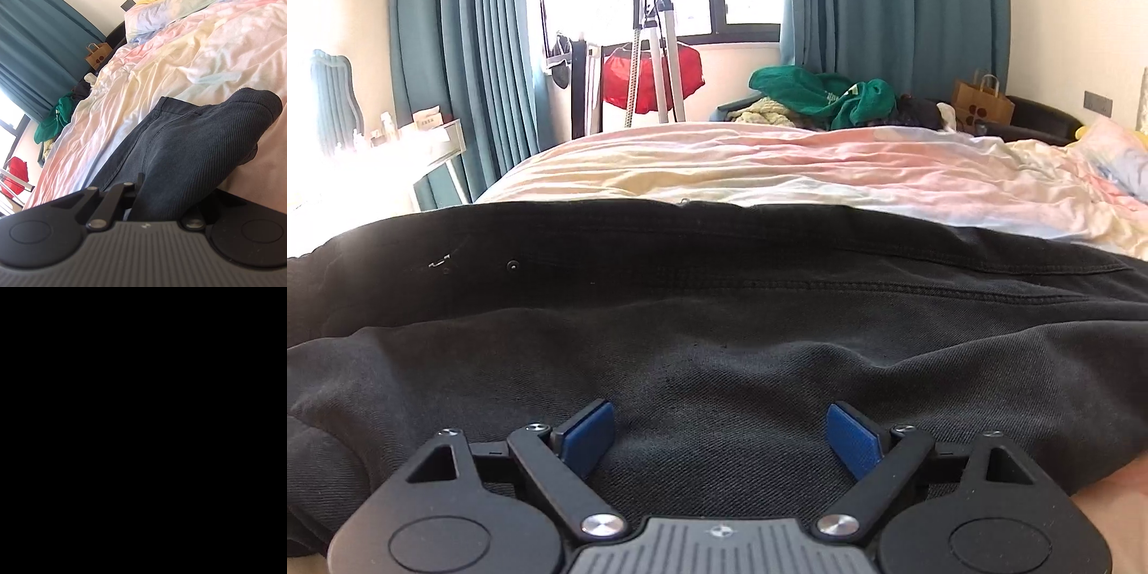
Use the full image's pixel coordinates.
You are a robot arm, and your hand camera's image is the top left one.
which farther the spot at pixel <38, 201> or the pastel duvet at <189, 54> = The spot at pixel <38, 201>.
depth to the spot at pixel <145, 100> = 38.7 centimetres.
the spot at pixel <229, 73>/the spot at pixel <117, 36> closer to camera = The spot at pixel <229, 73>.
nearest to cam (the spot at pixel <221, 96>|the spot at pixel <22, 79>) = The spot at pixel <221, 96>.
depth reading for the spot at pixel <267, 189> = 11.9 centimetres.
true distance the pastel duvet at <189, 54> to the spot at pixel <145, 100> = 16.2 centimetres.
